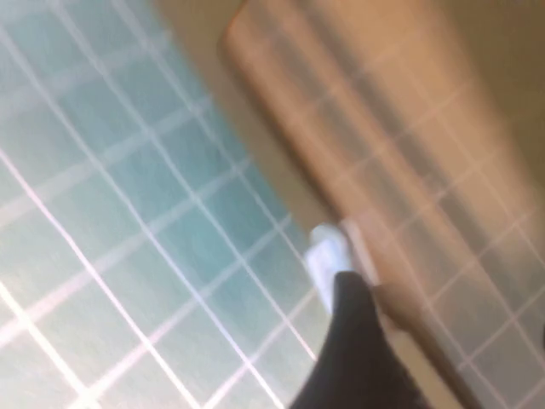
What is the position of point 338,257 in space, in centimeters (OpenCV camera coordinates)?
(2.7, 1.7, 18.9)

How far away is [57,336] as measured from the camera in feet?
0.876

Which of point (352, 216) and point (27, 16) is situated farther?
point (27, 16)

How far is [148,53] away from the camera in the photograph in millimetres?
352

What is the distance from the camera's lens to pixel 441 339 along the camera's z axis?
7.44 inches

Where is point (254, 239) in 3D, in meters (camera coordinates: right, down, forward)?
(-0.008, 0.019, 0.347)

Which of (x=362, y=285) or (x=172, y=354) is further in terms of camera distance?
(x=172, y=354)

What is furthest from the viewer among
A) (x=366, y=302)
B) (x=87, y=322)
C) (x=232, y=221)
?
(x=232, y=221)

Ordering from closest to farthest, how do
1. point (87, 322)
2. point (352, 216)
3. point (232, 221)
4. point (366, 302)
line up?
1. point (366, 302)
2. point (352, 216)
3. point (87, 322)
4. point (232, 221)

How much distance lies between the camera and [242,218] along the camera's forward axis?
348 millimetres

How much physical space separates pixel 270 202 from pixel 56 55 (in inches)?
6.50

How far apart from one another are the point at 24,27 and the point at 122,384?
0.216 metres

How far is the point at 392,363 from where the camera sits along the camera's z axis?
76mm

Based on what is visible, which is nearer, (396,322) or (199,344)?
(396,322)

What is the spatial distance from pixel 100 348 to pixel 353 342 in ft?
0.737

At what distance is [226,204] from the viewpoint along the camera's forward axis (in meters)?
0.345

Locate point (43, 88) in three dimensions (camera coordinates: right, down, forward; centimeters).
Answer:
(-13.0, -7.2, 30.6)

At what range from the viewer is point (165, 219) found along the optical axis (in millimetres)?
319

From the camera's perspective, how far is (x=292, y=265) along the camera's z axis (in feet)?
1.166

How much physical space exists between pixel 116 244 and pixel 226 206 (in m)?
0.079

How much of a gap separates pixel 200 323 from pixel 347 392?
24.9 cm

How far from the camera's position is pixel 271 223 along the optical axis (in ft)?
1.176

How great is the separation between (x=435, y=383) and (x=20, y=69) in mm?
275
